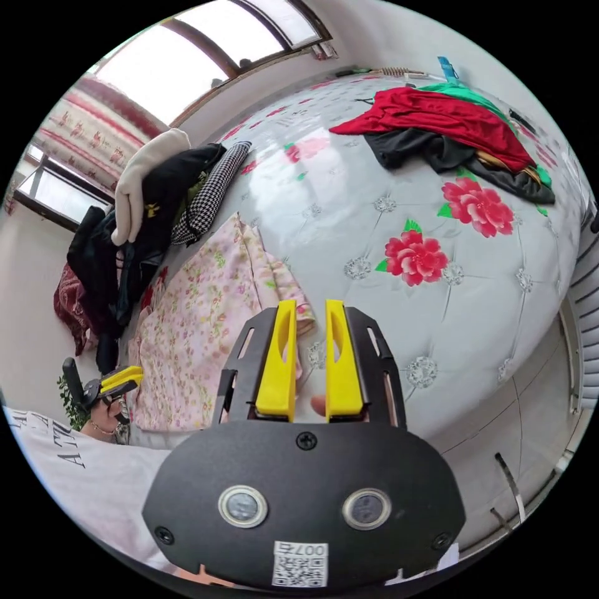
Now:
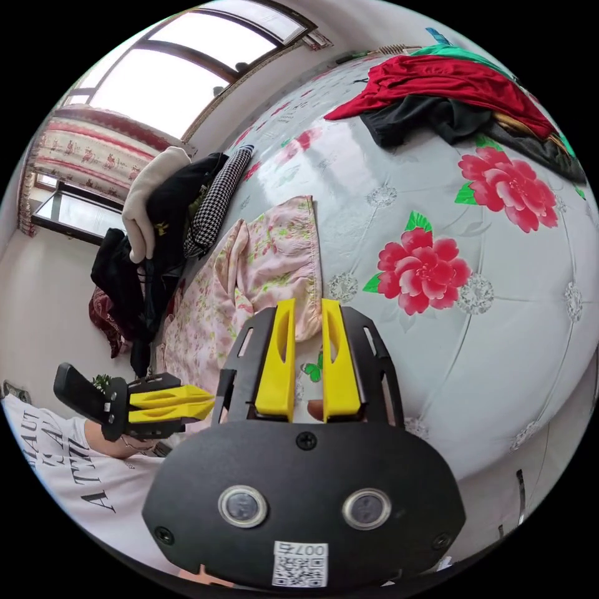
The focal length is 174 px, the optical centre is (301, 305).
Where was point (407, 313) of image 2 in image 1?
[409, 285]
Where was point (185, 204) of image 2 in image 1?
[184, 187]
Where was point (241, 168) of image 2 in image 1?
[239, 162]
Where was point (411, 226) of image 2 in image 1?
[407, 228]
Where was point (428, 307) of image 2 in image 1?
[423, 281]
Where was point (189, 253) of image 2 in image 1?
[177, 239]
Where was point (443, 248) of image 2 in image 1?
[429, 244]
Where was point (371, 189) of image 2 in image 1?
[376, 198]
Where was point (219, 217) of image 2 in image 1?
[217, 205]
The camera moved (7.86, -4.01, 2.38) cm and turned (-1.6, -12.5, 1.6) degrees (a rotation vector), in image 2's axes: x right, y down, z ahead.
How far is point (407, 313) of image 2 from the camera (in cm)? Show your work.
Same point in image 1: (409, 285)
Lens distortion: too large to triangulate
Depth ≈ 13.2 cm
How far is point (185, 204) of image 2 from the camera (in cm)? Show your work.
Same point in image 1: (184, 187)
Lens distortion: too large to triangulate
Depth ≈ 37.0 cm
